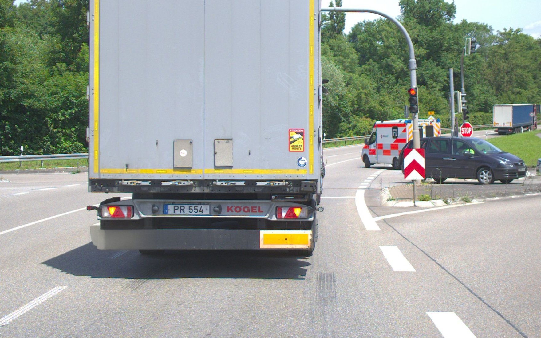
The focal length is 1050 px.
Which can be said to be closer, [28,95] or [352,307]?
[352,307]

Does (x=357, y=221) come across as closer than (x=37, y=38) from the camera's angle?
Yes

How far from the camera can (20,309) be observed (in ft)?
31.9

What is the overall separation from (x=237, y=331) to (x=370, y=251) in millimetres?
6440

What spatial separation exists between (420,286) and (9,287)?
4.42 meters

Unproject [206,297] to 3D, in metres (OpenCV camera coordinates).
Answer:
(-0.64, 1.28, 10.58)

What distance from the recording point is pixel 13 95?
6216cm

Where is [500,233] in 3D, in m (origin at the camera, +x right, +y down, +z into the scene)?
(3.92, 1.09, 17.94)

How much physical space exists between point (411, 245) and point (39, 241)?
582 cm

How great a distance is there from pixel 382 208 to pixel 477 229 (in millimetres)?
5854

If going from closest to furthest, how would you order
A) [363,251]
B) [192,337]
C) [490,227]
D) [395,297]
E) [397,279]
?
1. [192,337]
2. [395,297]
3. [397,279]
4. [363,251]
5. [490,227]

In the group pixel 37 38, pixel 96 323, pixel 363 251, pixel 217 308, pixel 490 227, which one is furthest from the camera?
pixel 37 38

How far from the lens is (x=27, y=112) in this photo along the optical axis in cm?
6400

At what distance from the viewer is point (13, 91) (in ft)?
204

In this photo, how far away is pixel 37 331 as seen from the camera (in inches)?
336

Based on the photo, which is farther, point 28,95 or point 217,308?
point 28,95

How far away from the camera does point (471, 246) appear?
621 inches

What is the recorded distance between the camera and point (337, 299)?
34.4ft

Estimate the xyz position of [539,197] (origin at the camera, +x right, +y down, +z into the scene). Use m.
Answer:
(7.09, 0.76, 27.75)

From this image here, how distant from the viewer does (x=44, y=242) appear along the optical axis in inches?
644

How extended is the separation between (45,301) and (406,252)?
617 centimetres

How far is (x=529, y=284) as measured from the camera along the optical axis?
11.5 m

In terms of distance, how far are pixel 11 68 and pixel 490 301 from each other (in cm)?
5584
